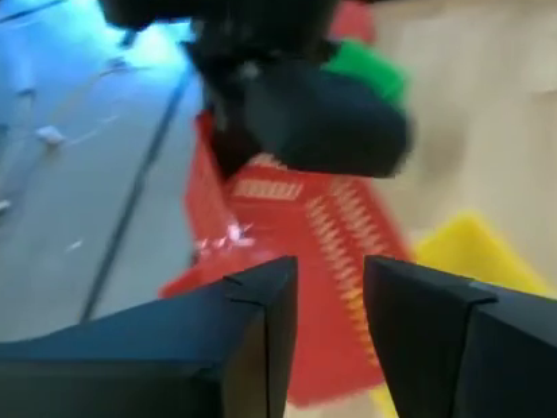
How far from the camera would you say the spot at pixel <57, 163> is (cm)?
Along the camera's viewing axis, the spot at pixel <57, 163> is 245.7 centimetres out.
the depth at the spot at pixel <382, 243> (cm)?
The estimated depth of the spot at pixel <382, 243> from the camera is 29.4 centimetres.
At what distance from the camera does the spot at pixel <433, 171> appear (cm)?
Looking through the camera, the spot at pixel <433, 171> is about 48.0 centimetres away.
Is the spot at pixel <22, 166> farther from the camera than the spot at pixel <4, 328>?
Yep.
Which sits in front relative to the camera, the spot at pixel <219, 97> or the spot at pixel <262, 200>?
Of the spot at pixel <262, 200> and the spot at pixel <219, 97>, the one nearer the lens is the spot at pixel <219, 97>.
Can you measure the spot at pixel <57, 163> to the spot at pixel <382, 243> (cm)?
Measured point to point, the spot at pixel <57, 163> and the spot at pixel <382, 243> are 254.0 centimetres apart.
